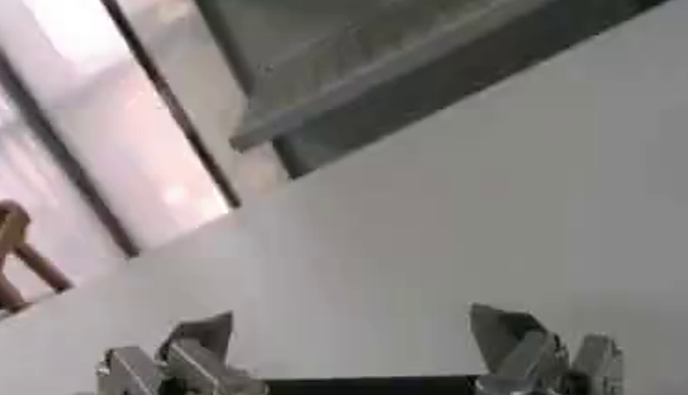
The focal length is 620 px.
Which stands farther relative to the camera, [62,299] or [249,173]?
[249,173]

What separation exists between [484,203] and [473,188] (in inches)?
1.06

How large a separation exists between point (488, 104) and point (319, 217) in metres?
0.18

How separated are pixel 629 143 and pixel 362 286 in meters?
0.19

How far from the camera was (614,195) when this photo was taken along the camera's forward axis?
354 mm

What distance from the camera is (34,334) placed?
622 millimetres

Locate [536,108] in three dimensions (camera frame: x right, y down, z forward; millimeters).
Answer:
(158, -73, 504)

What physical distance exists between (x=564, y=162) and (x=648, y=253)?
4.74 inches

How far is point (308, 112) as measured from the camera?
3.771ft

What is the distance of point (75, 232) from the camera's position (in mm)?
2030

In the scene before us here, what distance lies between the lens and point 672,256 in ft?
0.96

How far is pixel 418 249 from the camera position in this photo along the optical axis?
406mm

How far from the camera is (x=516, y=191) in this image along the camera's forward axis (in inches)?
16.09

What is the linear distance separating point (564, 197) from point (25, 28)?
1764 mm

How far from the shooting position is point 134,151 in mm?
1869

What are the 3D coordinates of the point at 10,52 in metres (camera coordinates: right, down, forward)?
(-0.966, -0.418, 1.755)

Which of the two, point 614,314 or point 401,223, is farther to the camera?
point 401,223

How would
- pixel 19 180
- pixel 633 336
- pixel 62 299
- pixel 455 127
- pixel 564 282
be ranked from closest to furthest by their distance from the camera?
pixel 633 336
pixel 564 282
pixel 455 127
pixel 62 299
pixel 19 180

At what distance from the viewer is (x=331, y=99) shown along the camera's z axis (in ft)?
3.72

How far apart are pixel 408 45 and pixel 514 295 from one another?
0.87 meters

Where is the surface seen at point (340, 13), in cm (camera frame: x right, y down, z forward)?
(-0.9, -43.2, 144.7)

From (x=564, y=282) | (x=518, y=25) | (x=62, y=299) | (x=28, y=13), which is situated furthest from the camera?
(x=28, y=13)

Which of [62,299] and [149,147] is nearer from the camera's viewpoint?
[62,299]
